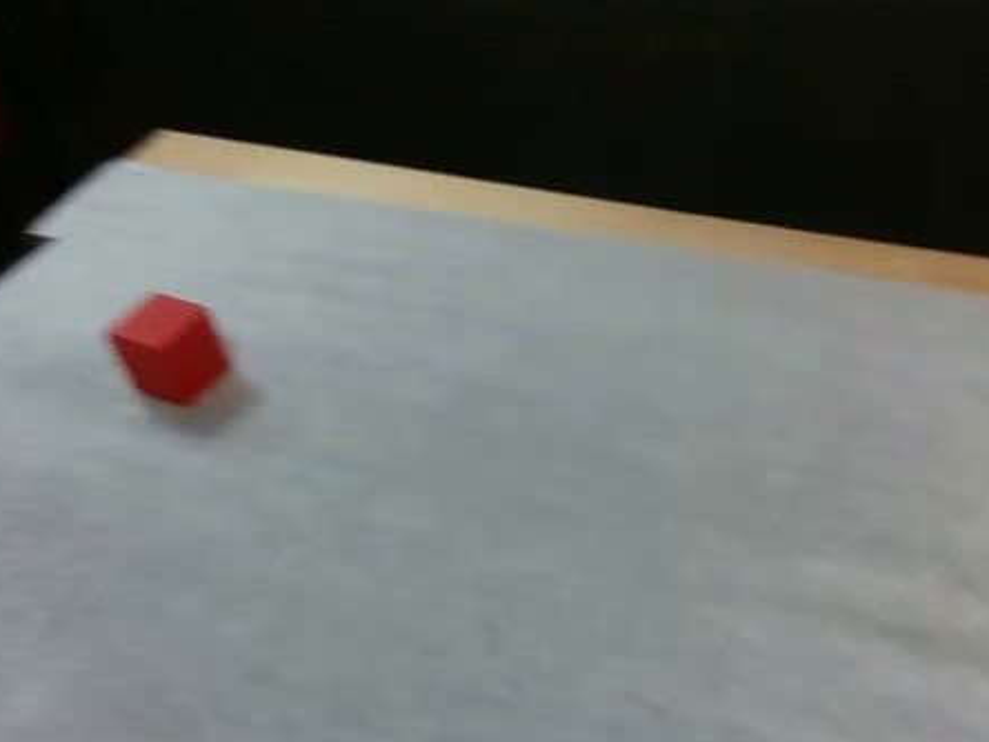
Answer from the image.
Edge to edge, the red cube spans 52mm.
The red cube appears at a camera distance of 707mm.
